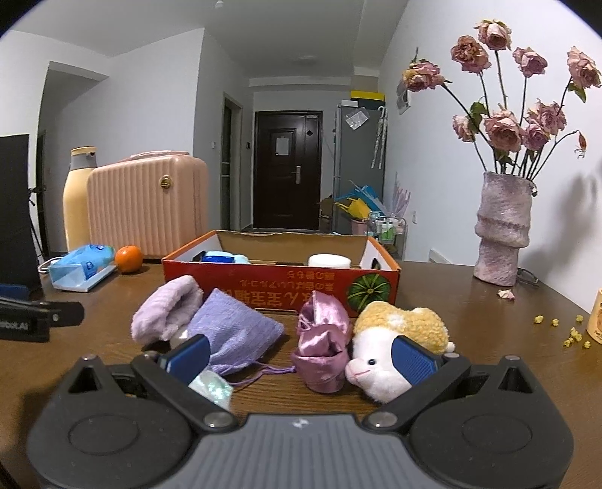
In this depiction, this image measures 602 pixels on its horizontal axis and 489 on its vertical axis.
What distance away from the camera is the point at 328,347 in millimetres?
227

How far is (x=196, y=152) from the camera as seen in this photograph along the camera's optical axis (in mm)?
2616

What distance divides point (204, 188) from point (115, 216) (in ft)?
0.743

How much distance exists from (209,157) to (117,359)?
3.203 m

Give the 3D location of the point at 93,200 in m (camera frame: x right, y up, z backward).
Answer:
(-0.509, 0.174, -0.528)

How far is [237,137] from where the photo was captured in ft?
12.587

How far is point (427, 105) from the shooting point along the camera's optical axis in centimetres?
142.6

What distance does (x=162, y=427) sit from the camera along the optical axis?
0.159 ft

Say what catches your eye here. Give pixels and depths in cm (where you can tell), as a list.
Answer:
- purple knit drawstring pouch [233, 331]: 26.3 cm
- red cardboard box [271, 278]: 36.0 cm
- rolled lilac towel [166, 312]: 27.2 cm
- white-and-yellow plush toy [375, 347]: 22.8 cm
- white roll [329, 260]
- shiny pink satin pouch [324, 346]: 22.4 cm

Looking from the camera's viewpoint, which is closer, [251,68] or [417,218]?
[417,218]

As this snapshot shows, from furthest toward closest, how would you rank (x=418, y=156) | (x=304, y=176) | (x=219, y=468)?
(x=304, y=176) > (x=418, y=156) > (x=219, y=468)

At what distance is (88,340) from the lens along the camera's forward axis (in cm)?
27.5

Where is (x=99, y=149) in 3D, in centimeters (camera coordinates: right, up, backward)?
(-247.3, 148.5, -251.5)

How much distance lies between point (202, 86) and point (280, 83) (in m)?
2.021

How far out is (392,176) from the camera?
2499 millimetres

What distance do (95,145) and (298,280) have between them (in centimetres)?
366.9

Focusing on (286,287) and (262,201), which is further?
(262,201)

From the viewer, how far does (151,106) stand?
2349 mm
